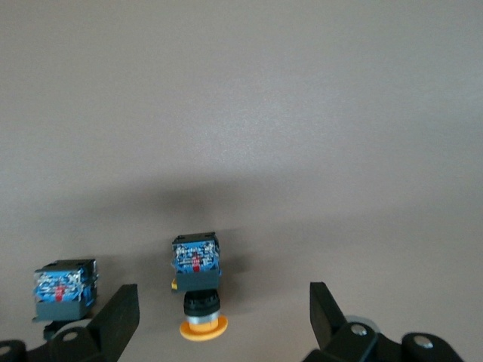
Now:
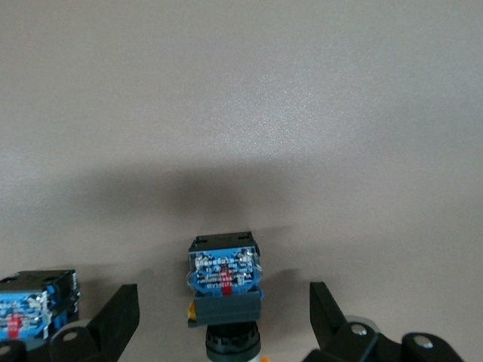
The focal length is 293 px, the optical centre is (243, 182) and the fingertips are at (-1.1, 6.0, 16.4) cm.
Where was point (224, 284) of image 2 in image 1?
[194, 264]
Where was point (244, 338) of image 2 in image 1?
[208, 300]
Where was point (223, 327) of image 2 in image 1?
[195, 293]
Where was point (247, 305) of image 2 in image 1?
[210, 278]
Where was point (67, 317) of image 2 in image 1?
[90, 290]
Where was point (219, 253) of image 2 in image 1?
[192, 244]
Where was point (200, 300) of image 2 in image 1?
[179, 275]
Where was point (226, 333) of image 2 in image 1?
[197, 297]
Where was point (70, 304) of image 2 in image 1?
[92, 282]
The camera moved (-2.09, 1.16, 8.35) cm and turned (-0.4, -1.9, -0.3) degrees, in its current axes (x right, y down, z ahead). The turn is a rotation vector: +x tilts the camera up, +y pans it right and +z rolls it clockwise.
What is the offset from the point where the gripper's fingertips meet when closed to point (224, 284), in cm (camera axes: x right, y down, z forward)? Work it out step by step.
Same point in image 1: (194, 264)
Lens distortion: small
Corrected for the turn = (194, 264) rotated by (0.4, 1.9, 0.3) degrees = (204, 261)
Parallax in y = 261 - 284 = -23 px
Pixels from centre = 261 - 182 = 79 px
Depth = (focal length * move down - pixels from centre * move ahead) / parallax = (293 * 1.16 - 79 * 8.35) / (-23) = (339.88 - 659.65) / (-23) = -319.77 / (-23) = 13.9 cm
Right of the camera = (x - centre x) * depth / focal length = (224 - 243) * 13.9 / 293 = -0.9 cm
Down from the camera = (y - centre y) * depth / focal length = (284 - 182) * 13.9 / 293 = 4.8 cm
From the fingertips = (right, down, depth) - fingertips = (-0.9, 4.8, 13.9) - (-1.1, 6.0, 16.4) = (0.2, -1.2, -2.5) cm
If I closed now, would that point be between the fingertips? maybe
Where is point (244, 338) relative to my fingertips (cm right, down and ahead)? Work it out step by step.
Same point in image 1: (208, 300)
Lens distortion: small
Corrected for the turn = (208, 300) rotated by (0.4, 1.9, 0.3) degrees = (217, 297)
Parallax in y = 297 - 338 = -41 px
Pixels from centre = 297 - 182 = 115 px
Depth = (focal length * move down - pixels from centre * move ahead) / parallax = (293 * 1.16 - 115 * 8.35) / (-41) = (339.88 - 960.25) / (-41) = -620.37 / (-41) = 15.1 cm
Right of the camera = (x - centre x) * depth / focal length = (244 - 243) * 15.1 / 293 = 0.1 cm
Down from the camera = (y - centre y) * depth / focal length = (338 - 182) * 15.1 / 293 = 8.0 cm
From the fingertips = (right, down, depth) - fingertips = (0.1, 8.0, 15.1) - (-1.1, 6.0, 16.4) = (1.2, 2.0, -1.3) cm
If I closed now, would that point be between the fingertips? no
